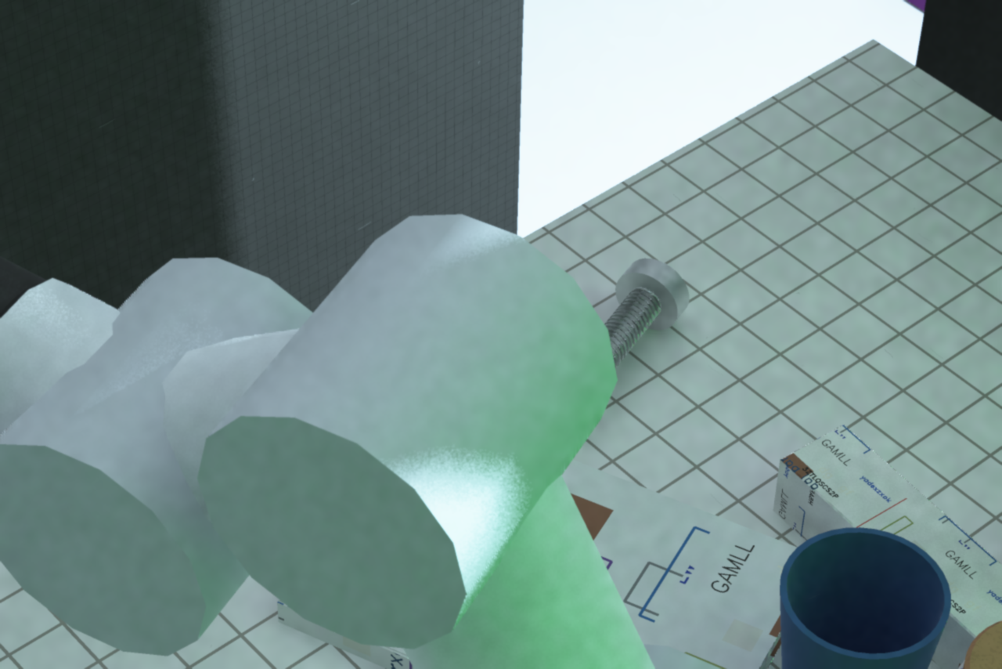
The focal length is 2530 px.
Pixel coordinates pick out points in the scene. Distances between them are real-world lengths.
the point at (773, 590) to the point at (858, 154) dist:
0.35 m
the point at (773, 590) depth from viewpoint:
1.22 m
sensor-to-point at (36, 268) distance:
1.67 m
viewer distance to the point at (403, 656):
1.19 m
camera-to-point at (174, 100) distance:
1.67 m
real distance the point at (651, 187) to the point at (788, 664):
0.41 m
camera range to the point at (788, 664):
1.12 m
